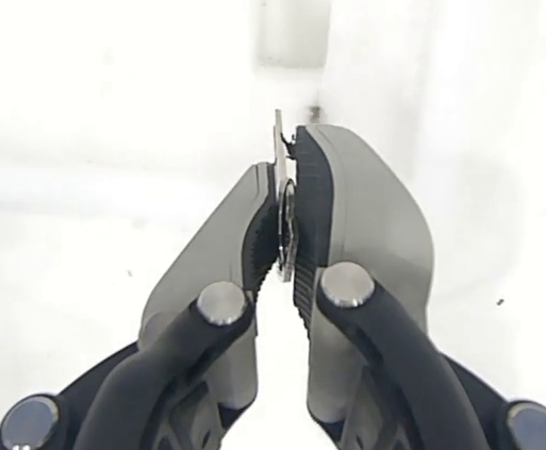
If I drew a straight line from the point at (463, 66) to the point at (417, 247), how long would it be?
[A] 105 mm [B] 152 mm [C] 50 mm [D] 73 mm

[A] 105 mm

Camera distance of the point at (166, 183)?
[A] 375 mm [B] 190 mm [C] 526 mm [D] 267 mm

[B] 190 mm

Guess how far the point at (463, 66) is from the lens.
[A] 174 mm [B] 1835 mm [C] 382 mm [D] 838 mm

[A] 174 mm

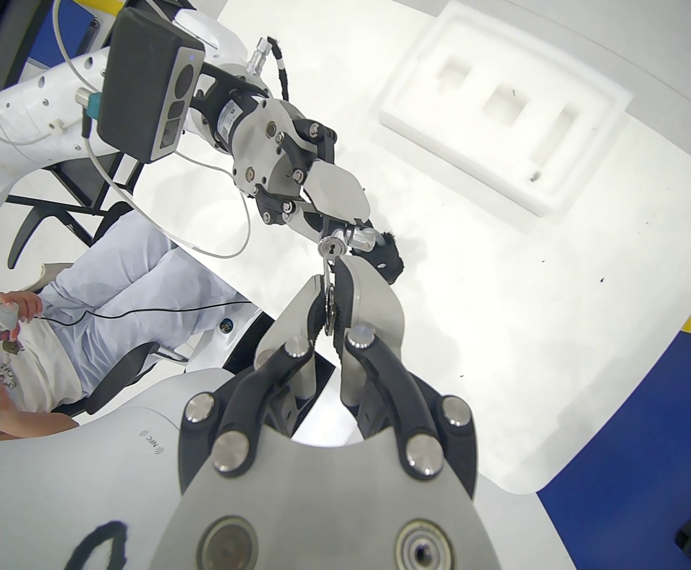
If I drew a straight line from the point at (161, 52) to the keyhole at (331, 248), how long would it be?
[A] 225 mm [B] 127 mm

[B] 127 mm

Camera distance of the point at (245, 313)?
[A] 388 mm [B] 94 mm [C] 191 mm [D] 788 mm

[D] 788 mm

Guess how far the point at (319, 543) is from the lens.
[A] 44 mm [B] 66 mm

[A] 44 mm

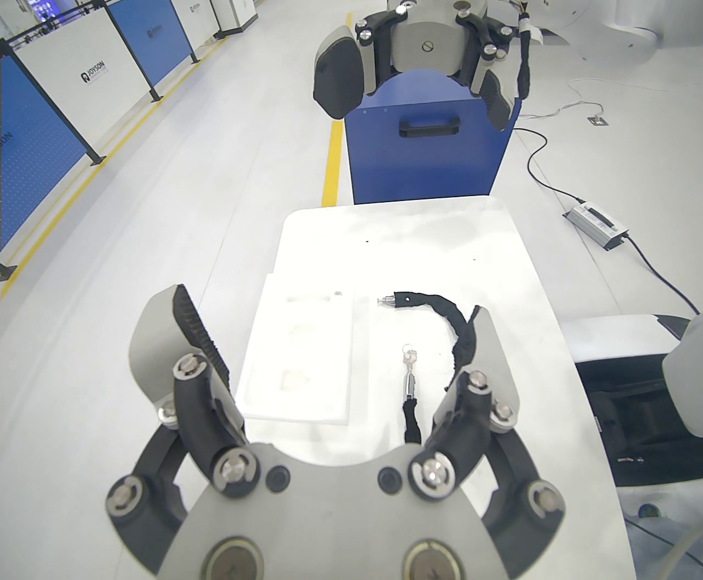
If I drew a straight line from the white foam tray at (300, 352) to the blue cabinet at (428, 161), how long would it be?
[A] 595 mm [B] 945 mm

[A] 595 mm

Camera distance of the small key at (408, 358)?
[A] 958 mm [B] 494 mm

[B] 494 mm

Guess how far the white foam tray at (300, 352) is from the lens.
[A] 229 mm [B] 496 mm

[B] 496 mm

